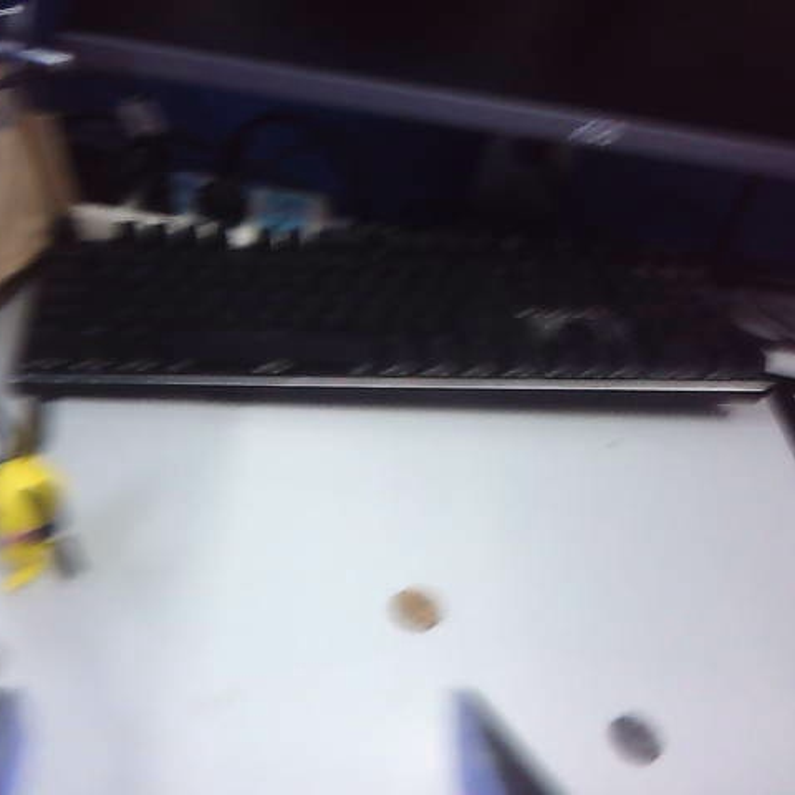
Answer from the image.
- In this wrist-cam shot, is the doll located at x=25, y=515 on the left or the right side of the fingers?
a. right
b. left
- b
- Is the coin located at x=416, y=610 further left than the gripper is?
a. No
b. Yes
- a
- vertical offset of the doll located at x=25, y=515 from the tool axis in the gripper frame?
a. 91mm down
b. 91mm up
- a
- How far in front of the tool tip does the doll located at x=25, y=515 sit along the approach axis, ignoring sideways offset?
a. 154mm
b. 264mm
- a
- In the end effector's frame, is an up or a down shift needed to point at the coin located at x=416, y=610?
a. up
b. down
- b
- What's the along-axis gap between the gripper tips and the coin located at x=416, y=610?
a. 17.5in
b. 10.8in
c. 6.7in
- c
